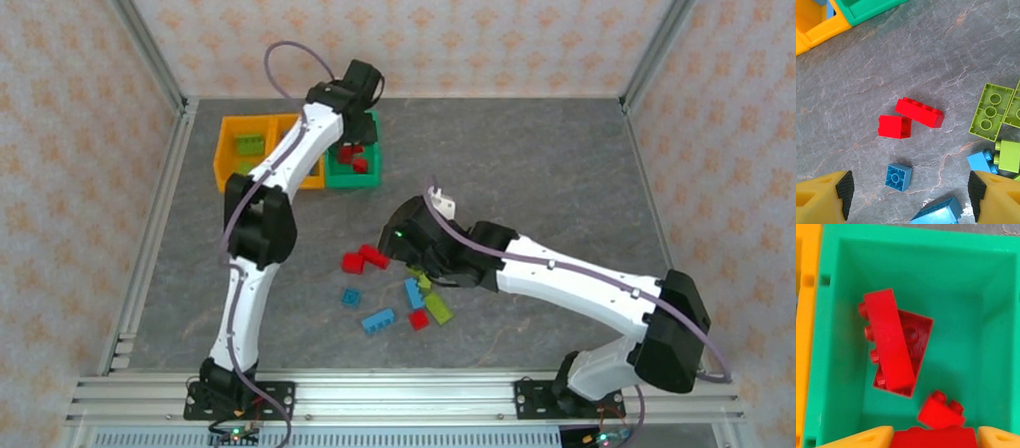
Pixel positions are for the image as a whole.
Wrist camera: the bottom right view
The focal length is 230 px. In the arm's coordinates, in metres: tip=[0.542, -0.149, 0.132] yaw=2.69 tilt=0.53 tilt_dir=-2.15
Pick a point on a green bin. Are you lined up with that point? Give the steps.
Green bin: pixel (1005, 329)
Going straight down, the gripper lands at: (934, 437)
Error right in the picture ≈ 0.046 m
Error up in the picture ≈ 0.051 m
Picture right, in the arm's axes = (cos(yaw), sin(yaw)) = (cos(2.69), sin(2.69)) = (-0.900, 0.436)
Picture up, in the arm's axes = (-sin(yaw), cos(yaw)) = (-0.436, -0.900)
Move = error right × picture right + error up × picture up = 0.046 × (-0.900, 0.436) + 0.051 × (-0.436, -0.900) = (-0.064, -0.026) m
New position = tip + move = (0.542, -0.149) + (-0.064, -0.026) = (0.478, -0.175) m
Distance to move = √((-0.064)² + (-0.026)²) = 0.069 m
Lined up (within 0.02 m)? 0.069 ≥ 0.02, so no
